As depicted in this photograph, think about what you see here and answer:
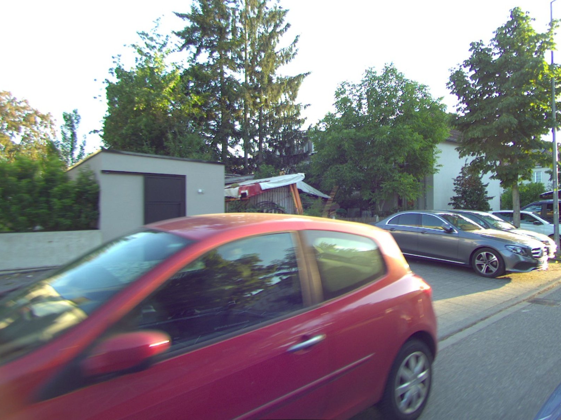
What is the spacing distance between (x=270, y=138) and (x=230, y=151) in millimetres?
3278

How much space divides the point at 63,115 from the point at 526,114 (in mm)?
19125

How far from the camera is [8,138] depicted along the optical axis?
44767 mm

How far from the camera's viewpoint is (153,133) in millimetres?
19182

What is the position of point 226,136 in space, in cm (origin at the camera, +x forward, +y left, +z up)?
(2775, 424, 560)

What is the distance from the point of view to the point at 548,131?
1258cm

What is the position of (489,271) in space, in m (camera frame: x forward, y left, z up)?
(7.75, -4.76, -1.34)

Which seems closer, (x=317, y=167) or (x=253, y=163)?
(x=317, y=167)

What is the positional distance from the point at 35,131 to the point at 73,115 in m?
38.8

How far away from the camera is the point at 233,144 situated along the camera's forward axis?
27.4 m

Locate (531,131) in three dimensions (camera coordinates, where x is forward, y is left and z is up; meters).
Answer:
(11.79, -8.77, 2.66)

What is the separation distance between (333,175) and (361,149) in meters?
2.03

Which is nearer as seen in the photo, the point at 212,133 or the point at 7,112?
the point at 212,133

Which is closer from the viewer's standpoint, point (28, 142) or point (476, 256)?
point (476, 256)

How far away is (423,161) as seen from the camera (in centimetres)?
1895

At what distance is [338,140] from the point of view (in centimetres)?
1791

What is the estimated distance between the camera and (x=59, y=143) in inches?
673

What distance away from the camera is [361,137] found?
57.7 feet

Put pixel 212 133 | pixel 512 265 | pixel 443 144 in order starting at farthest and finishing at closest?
pixel 212 133
pixel 443 144
pixel 512 265

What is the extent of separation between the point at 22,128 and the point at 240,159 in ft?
122

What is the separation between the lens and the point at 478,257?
313 inches

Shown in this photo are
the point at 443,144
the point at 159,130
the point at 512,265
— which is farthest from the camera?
the point at 443,144

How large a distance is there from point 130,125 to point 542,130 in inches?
757
